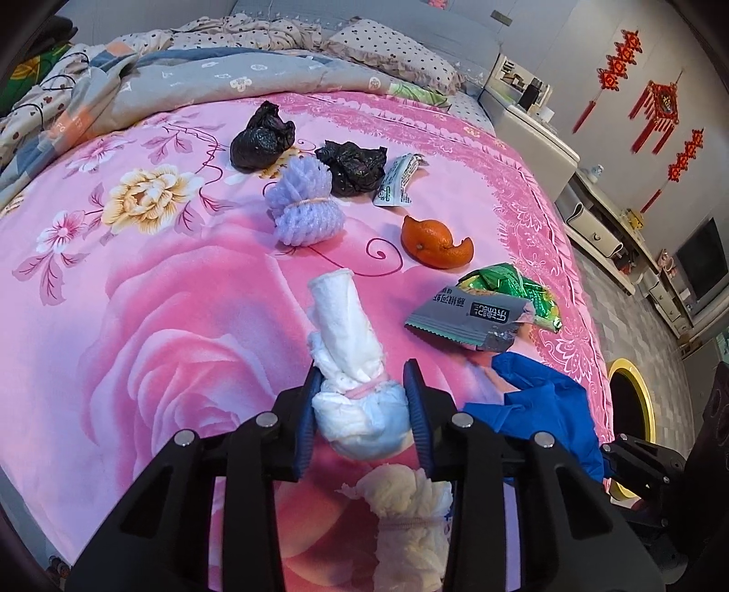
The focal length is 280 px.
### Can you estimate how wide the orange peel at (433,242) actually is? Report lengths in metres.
0.044

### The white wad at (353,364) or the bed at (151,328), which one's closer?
white wad

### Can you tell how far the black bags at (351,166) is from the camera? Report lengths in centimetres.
25.6

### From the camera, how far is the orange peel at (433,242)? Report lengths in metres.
0.240

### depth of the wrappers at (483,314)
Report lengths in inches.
6.4

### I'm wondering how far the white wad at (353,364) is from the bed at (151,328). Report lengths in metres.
0.131

